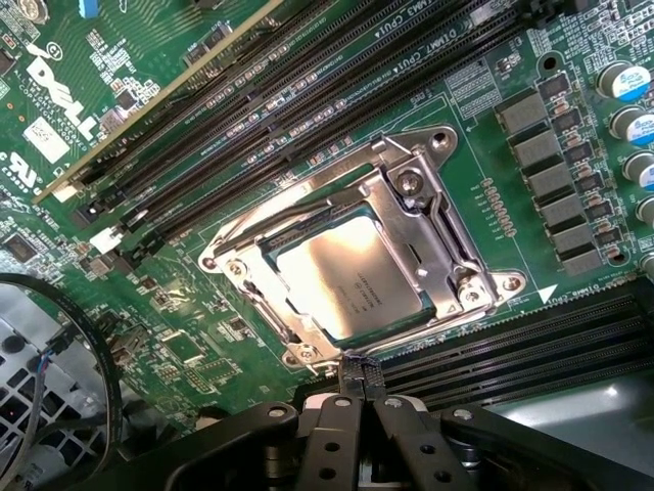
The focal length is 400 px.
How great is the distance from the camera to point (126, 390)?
0.776 ft

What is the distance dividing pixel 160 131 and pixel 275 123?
0.124 ft

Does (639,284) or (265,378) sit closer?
(639,284)

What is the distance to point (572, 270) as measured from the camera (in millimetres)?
124

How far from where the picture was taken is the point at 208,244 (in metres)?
0.150

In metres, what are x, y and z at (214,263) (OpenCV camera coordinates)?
(-0.043, 0.005, 0.155)

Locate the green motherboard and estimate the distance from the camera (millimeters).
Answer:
(154, 306), 173 millimeters

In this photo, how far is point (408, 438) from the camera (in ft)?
0.275

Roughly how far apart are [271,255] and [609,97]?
10.8cm

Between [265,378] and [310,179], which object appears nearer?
[310,179]

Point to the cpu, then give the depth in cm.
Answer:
(353, 279), 13.8 cm

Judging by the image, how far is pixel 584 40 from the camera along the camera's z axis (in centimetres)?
9.8

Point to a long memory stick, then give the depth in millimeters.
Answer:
(154, 114), 124 millimeters

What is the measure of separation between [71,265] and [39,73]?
7.8cm

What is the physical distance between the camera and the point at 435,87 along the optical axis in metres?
0.109

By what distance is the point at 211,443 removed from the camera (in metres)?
0.083

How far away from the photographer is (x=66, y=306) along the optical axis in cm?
15.7

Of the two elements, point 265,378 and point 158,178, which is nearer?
point 158,178

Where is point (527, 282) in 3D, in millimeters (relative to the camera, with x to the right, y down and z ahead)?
(68, 11, 136)

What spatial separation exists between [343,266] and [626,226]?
0.286 feet
